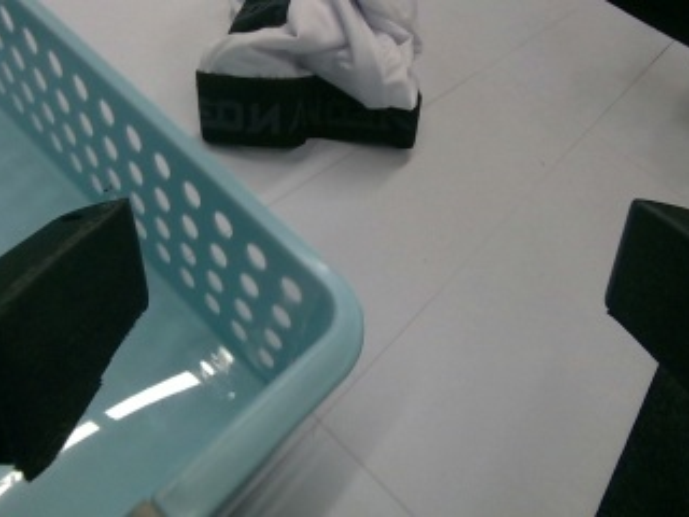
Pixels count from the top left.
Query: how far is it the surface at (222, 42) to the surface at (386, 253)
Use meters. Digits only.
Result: 0.131
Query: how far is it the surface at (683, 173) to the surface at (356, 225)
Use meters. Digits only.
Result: 0.281
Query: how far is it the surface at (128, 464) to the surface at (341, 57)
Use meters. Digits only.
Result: 0.200
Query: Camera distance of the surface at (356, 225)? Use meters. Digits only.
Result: 0.247
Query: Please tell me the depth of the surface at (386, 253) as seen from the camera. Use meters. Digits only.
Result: 0.241
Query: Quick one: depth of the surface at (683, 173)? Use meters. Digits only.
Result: 0.355
